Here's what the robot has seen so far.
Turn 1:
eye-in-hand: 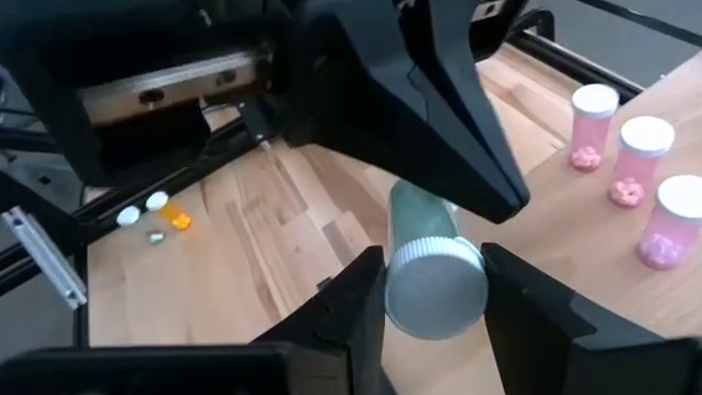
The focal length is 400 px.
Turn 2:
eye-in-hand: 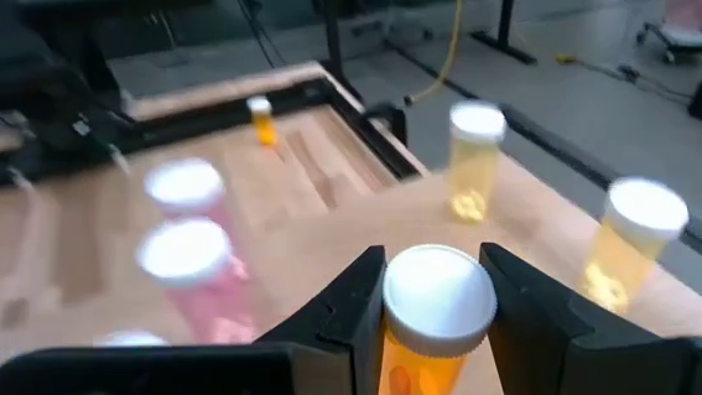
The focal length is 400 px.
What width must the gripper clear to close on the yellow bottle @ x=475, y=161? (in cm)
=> I'd say 2.6 cm.
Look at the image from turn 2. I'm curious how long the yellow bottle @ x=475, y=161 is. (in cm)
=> I'd guess 6.9 cm.
